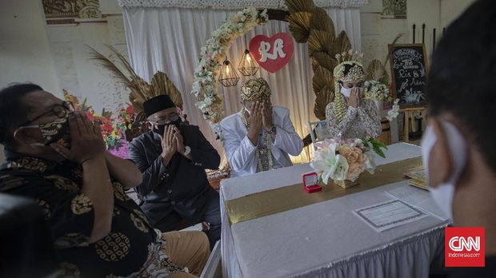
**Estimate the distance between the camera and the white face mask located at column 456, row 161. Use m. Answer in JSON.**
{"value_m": 0.51}

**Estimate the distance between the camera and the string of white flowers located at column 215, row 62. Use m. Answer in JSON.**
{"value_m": 2.54}

